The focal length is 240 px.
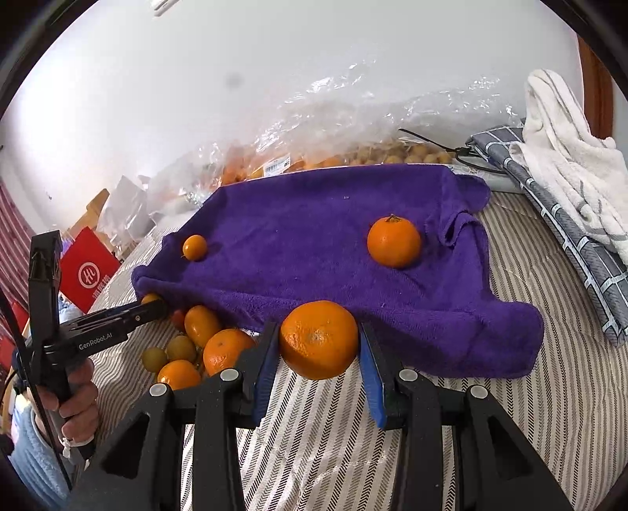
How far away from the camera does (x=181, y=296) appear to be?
19.6 centimetres

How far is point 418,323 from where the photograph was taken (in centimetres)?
11.6

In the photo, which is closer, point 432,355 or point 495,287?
point 432,355

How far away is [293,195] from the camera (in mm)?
311

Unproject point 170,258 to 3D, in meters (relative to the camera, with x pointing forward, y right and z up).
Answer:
(0.262, -0.184, 0.011)

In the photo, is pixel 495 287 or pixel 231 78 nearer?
pixel 495 287

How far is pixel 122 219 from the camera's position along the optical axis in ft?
1.600

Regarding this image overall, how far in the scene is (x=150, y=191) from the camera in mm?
381

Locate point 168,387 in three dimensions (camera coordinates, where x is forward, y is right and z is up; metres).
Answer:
(0.066, -0.053, -0.042)

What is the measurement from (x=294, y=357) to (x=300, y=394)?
56 mm

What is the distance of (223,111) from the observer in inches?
15.70

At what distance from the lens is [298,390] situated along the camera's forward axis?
141 millimetres

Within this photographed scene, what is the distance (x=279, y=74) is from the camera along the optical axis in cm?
32.5

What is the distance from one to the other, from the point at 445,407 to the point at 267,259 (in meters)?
0.207

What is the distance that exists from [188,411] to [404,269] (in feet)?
0.555

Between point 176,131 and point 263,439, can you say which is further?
point 176,131

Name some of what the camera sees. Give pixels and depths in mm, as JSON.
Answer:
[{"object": "dimpled mandarin", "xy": [319, 339], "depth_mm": 100}]

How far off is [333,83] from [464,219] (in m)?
0.296
